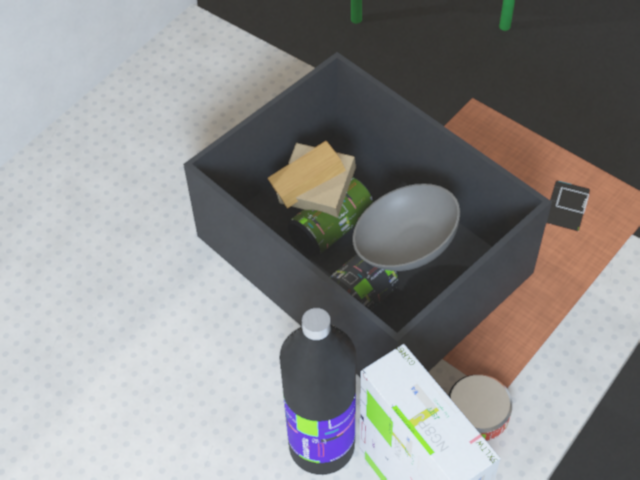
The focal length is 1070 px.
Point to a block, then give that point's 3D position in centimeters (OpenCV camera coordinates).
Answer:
[306,173], at (-1.9, -9.5, 152.6)

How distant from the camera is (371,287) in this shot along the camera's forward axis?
146.7cm

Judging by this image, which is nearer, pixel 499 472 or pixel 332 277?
pixel 499 472

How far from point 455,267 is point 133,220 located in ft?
1.607

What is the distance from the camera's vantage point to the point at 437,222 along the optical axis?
4.879ft

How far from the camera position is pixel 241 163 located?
155.9 cm

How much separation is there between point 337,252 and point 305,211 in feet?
0.269

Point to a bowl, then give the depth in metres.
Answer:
(407, 227), 1.506 metres

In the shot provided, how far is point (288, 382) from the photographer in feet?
3.957

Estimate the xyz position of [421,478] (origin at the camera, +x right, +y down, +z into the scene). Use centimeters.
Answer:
(11.6, 27.2, 122.0)

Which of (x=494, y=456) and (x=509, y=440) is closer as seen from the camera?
(x=494, y=456)

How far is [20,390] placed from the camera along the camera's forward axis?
4.790 ft

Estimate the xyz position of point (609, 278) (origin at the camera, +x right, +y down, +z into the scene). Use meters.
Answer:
(0.418, 0.056, 1.546)

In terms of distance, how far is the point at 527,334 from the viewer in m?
1.494

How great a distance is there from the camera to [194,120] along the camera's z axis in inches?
68.54

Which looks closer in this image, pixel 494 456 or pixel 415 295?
pixel 494 456

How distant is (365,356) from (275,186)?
291 mm

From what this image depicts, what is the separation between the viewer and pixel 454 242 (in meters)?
1.585

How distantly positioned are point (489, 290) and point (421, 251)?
0.106m
